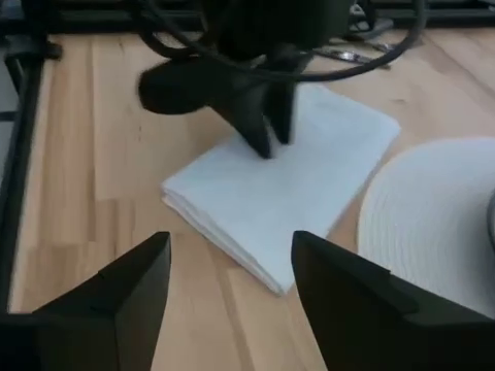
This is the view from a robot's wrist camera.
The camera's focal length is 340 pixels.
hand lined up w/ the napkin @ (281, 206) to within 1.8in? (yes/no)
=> No.
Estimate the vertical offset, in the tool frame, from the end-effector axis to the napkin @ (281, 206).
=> Down by 0.054m.
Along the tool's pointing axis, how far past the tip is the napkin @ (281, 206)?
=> 0.154m.
